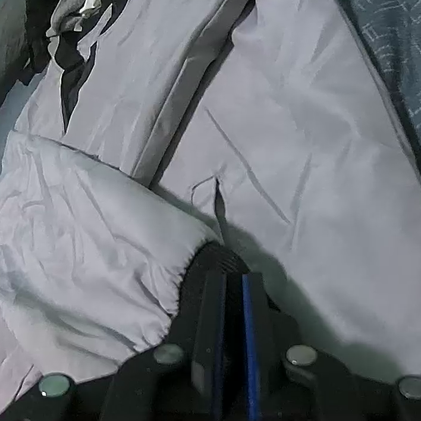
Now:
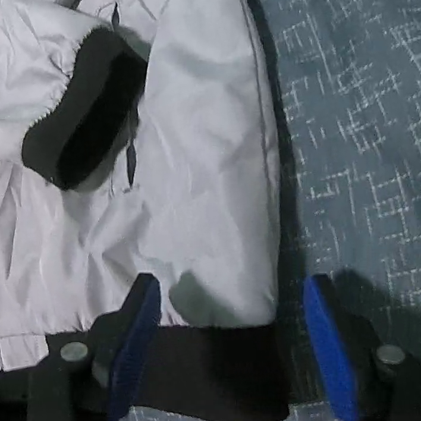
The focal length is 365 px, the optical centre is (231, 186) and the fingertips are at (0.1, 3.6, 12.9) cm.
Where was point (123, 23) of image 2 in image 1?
[232, 216]
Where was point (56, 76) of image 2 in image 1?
[150, 309]
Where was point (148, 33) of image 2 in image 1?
[275, 239]
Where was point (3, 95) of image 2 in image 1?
[70, 290]
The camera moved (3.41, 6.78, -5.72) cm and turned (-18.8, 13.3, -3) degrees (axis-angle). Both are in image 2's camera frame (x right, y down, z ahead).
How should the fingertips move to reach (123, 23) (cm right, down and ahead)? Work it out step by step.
Same point in image 1: (232, 216)
Lens distortion: too large to triangulate
Depth ≈ 21.9 cm
Right of the camera ≈ -7.2 cm
Down from the camera ≈ -10.9 cm
Offset = (right, down, depth) − fingertips = (-7.2, -10.9, 21.9) − (0.1, 3.6, 12.9) = (-7.3, -14.5, 9.0) cm
Between the fingers? no
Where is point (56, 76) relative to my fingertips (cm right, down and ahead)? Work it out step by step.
Same point in image 1: (150, 309)
Lens distortion: too large to triangulate
Depth ≈ 21.3 cm
Right of the camera ≈ -11.5 cm
Down from the camera ≈ -7.2 cm
Offset = (right, down, depth) − fingertips = (-11.5, -7.2, 21.3) − (0.1, 3.6, 12.9) = (-11.6, -10.8, 8.4) cm
Between the fingers? no
